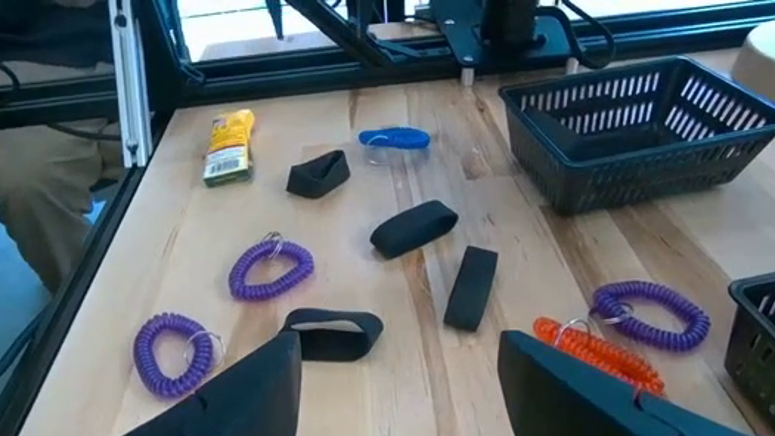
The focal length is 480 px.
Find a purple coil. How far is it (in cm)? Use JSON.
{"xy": [670, 340], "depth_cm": 24.8}
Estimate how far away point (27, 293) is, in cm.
148.1
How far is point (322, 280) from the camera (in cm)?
30.9
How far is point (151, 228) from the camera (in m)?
0.362
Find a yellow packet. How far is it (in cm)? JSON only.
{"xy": [228, 167], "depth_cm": 39.0}
